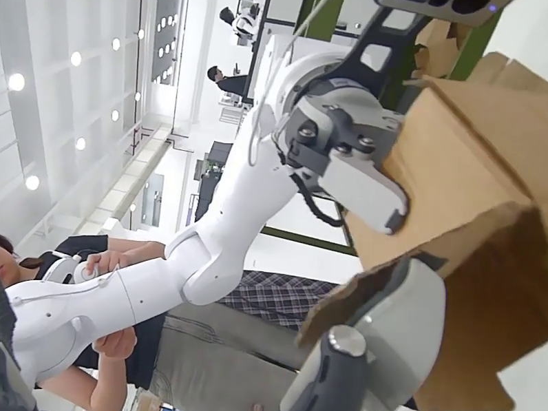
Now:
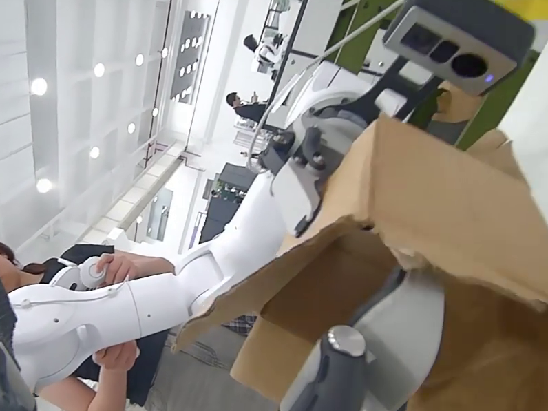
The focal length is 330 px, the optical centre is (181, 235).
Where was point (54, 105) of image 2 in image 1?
[33, 100]
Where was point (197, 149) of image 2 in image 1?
[184, 131]
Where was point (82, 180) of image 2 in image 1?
[71, 173]
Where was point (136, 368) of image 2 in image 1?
[136, 353]
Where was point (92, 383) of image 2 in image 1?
[93, 372]
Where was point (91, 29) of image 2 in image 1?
[63, 17]
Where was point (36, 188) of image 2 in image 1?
[26, 185]
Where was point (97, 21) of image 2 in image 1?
[68, 8]
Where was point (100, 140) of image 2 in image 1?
[84, 131]
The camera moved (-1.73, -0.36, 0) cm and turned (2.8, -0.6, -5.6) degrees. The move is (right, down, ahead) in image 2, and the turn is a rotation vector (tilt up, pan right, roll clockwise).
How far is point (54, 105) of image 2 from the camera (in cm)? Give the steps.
Match in image 1: (33, 100)
Lens distortion: small
With the camera's turn undone = (33, 100) rotated by (-2.8, 0.6, 5.6) degrees = (53, 106)
Shift in x = 53 - 54 = -1 px, too small to triangulate
Depth ≈ 442.2 cm
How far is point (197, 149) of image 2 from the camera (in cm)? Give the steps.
Match in image 1: (184, 131)
Lens distortion: small
With the camera's turn undone = (184, 131) rotated by (-2.8, 0.6, 5.6) degrees = (197, 149)
Shift in x = 197 - 197 = 0 px, too small to triangulate
Depth ≈ 629.2 cm
